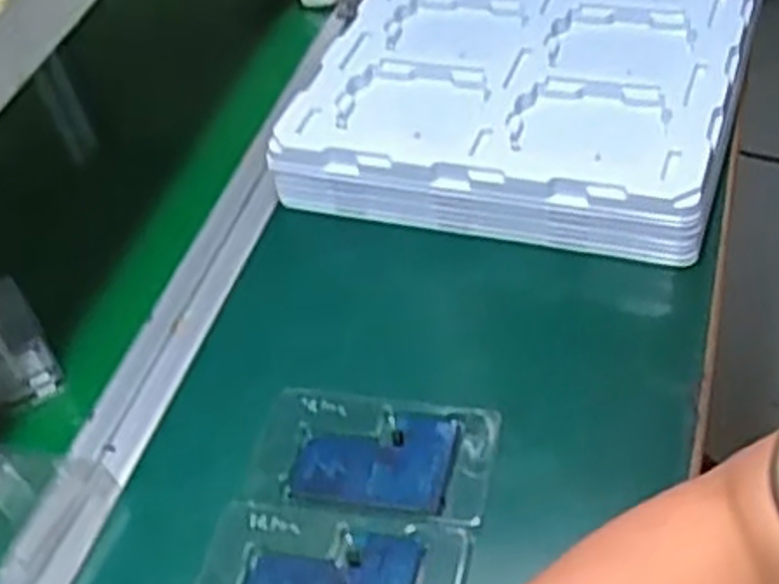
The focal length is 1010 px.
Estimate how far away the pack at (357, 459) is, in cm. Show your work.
Edges: (259, 443), (491, 471)
Physical size ≈ 12.5 cm
Size in pixels = sqrt((491 - 259)^2 + (471 - 443)^2) = 234 px
Depth = focal length * physical size / size in pixels = 1010 * 12.5 / 234 = 54.0 cm
